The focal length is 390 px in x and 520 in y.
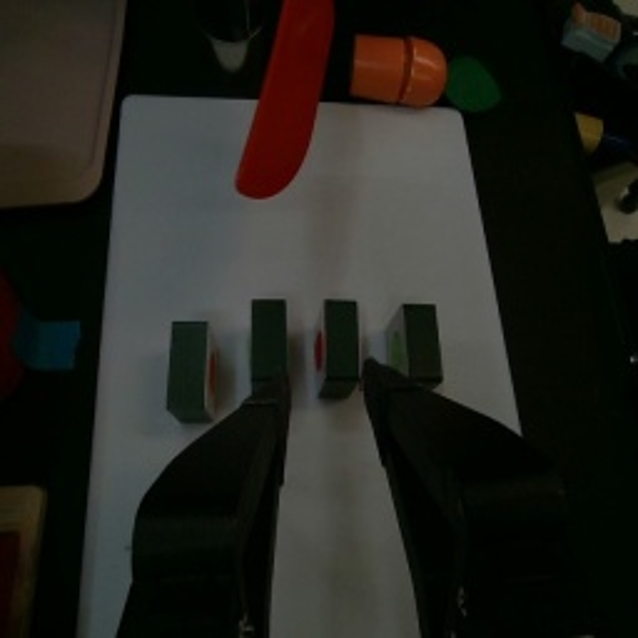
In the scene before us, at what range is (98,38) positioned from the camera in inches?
11.40

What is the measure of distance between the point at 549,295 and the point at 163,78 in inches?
12.28

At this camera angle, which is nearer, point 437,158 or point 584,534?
point 584,534

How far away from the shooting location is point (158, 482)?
7.8 centimetres

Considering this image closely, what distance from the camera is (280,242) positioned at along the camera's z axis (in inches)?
10.35

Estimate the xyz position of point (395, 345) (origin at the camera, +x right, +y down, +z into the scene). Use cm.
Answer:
(4.6, 0.9, 23.7)

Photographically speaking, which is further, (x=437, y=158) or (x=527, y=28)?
(x=527, y=28)

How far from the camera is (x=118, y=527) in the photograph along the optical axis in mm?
210

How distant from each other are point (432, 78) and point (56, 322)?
0.29 meters

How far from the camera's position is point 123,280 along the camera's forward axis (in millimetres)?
244

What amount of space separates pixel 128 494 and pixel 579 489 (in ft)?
0.91

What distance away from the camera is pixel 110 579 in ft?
0.67

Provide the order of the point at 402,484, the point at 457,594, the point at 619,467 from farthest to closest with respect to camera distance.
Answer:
the point at 619,467
the point at 402,484
the point at 457,594

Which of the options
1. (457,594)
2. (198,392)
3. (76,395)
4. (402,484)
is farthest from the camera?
(76,395)

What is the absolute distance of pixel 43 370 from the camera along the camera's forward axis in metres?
0.23

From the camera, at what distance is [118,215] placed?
0.26 m

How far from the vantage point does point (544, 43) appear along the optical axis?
0.34 metres

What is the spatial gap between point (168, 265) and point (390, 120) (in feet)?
0.61

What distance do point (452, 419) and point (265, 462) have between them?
4.7 centimetres

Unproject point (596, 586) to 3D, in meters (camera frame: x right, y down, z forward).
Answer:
(0.170, 0.120, 0.234)

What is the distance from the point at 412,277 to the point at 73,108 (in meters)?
0.26

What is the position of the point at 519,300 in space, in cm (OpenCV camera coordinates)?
(14.5, -1.4, 27.6)
